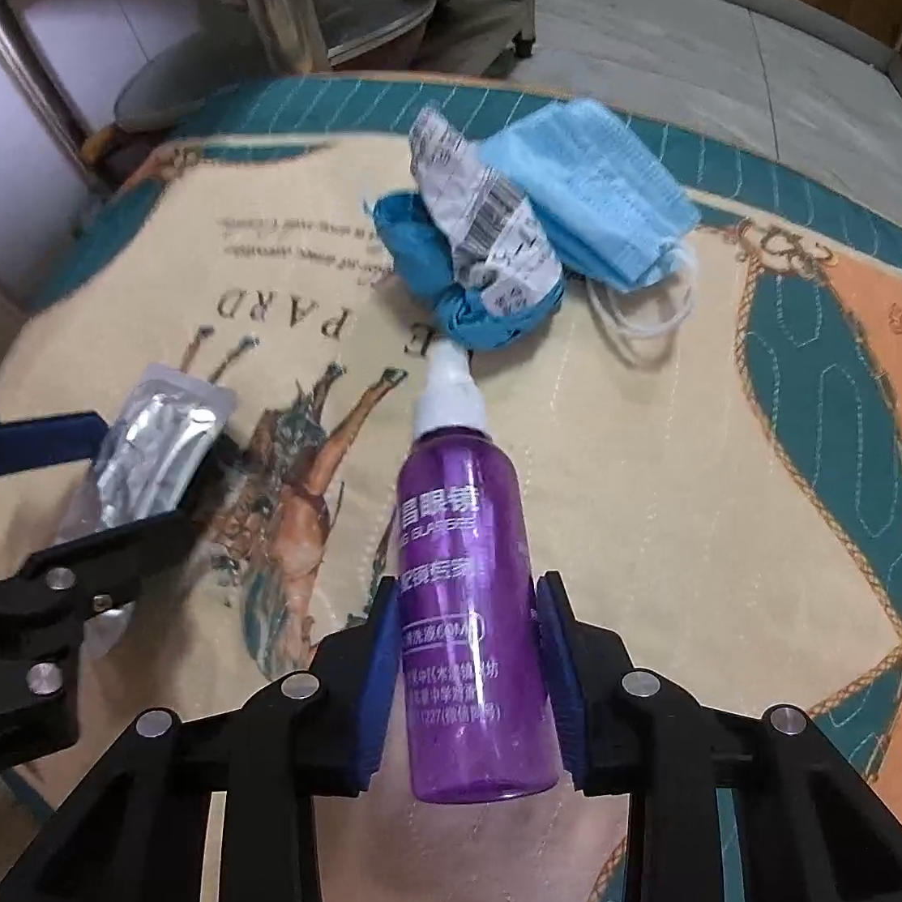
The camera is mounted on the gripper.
**To pick up the purple bottle, how wide is it across in millimetres?**
30 millimeters

